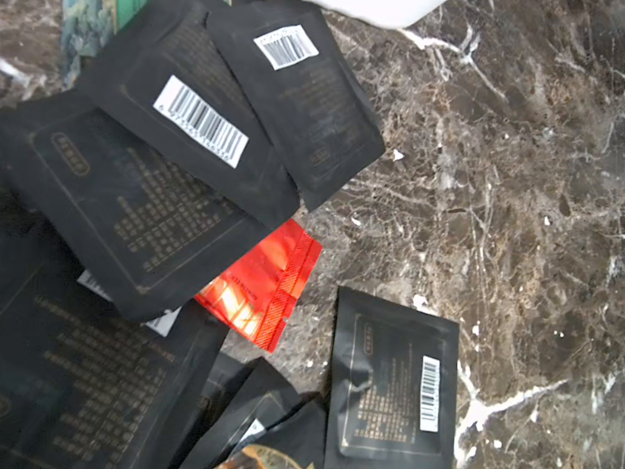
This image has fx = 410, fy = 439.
Need depth of the spot at (515,351) from the camera. Give it in cm. Answer in JSON.
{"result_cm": 26.9}
Between the spot at (408,123) and the spot at (515,351), how far is it (cm)? Answer in JSON.
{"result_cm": 15.6}
how far away is the spot at (243,399) from the camera in this shot
Give it in cm. Answer in JSON.
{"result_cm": 16.3}
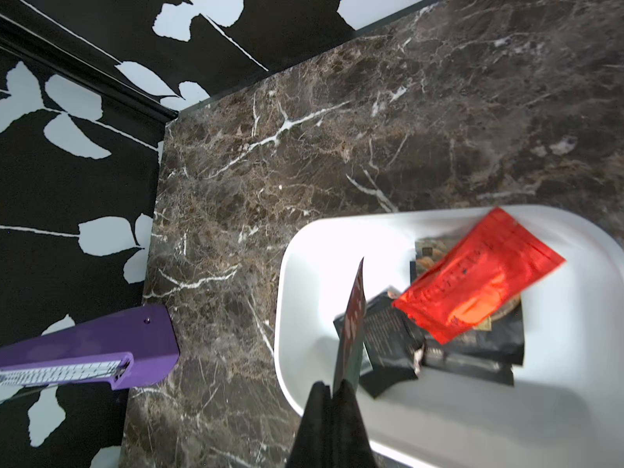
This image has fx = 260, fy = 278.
Need depth of the spot at (134,326) from the camera. Give it in cm. Answer in JSON.
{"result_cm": 43.3}
Between the spot at (261,89) and the spot at (179,228), how far is it (cm)? Answer in JSON.
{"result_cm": 27.3}
how far away is the spot at (179,228) from the camera in this shot
Give it in cm. Answer in JSON.
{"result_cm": 50.0}
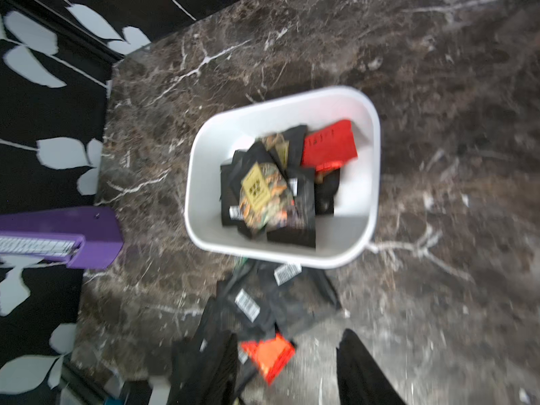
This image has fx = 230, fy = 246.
Need depth of the spot at (183,112) from the camera. Give it in cm. Answer in JSON.
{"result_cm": 44.7}
Between the spot at (308,128) and the spot at (61,244), how far is it (cm)? Answer in JSON.
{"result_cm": 49.1}
how far away is the spot at (79,358) from the camera in this shot
Give it in cm. Answer in JSON.
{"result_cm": 54.1}
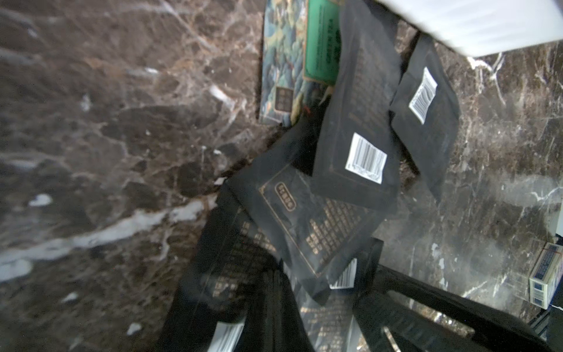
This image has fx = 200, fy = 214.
Need depth of the spot at (303,127) from the camera. Give it in cm. Answer in JSON.
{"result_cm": 9.0}
Between the spot at (128,216) and the spot at (360,186), how far is it (cm)? Answer in JSON.
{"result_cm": 9.6}
how far away is the spot at (218,99) from the camera in this shot
Give it in cm. Answer in JSON.
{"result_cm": 7.9}
